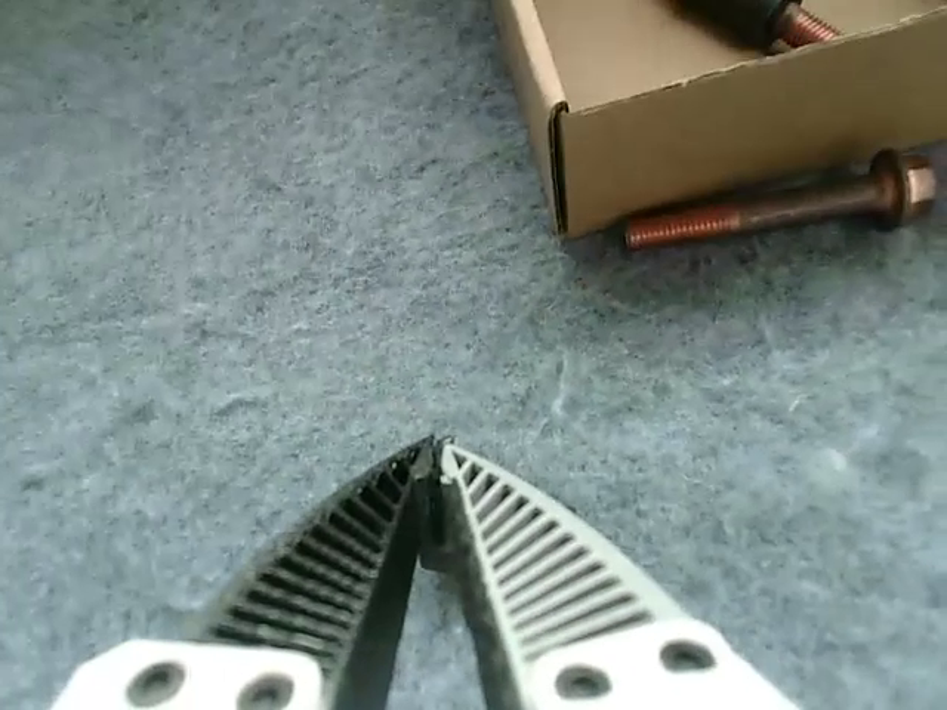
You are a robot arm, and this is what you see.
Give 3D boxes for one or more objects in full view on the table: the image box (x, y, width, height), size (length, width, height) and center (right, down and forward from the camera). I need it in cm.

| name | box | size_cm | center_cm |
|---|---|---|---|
| copper metal bolt | [626, 151, 311, 99] | [7.3, 1.7, 1.5] | [7.7, -3.8, 17.4] |

